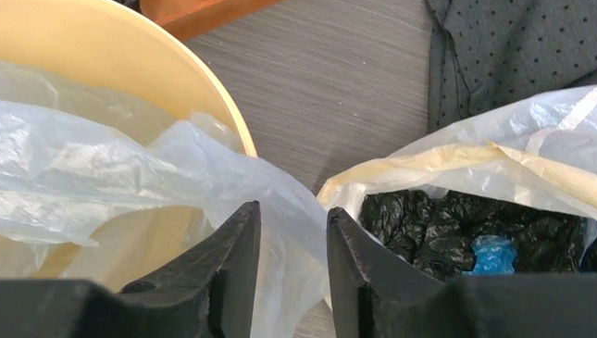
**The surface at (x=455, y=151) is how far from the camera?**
29.8 centimeters.

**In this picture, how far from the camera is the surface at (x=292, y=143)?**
44.1 centimeters.

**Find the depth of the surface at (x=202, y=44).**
44.8 centimeters.

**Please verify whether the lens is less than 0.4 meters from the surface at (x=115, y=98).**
Yes.

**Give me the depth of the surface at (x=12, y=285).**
3.4 centimeters.

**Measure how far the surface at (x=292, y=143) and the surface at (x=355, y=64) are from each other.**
12.1 centimeters.

